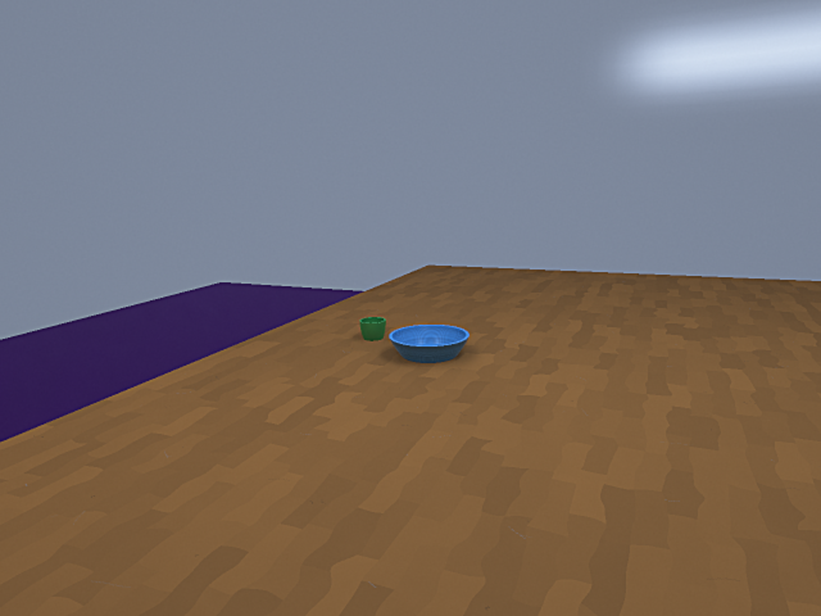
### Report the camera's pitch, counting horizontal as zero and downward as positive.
roughly 13°

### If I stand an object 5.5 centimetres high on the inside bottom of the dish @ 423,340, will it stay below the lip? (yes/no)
no

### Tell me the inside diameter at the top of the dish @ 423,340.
roughly 11.7 centimetres

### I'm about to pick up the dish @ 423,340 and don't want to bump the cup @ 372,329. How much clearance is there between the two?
roughly 5.2 centimetres

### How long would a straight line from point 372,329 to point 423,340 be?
roughly 9.3 centimetres

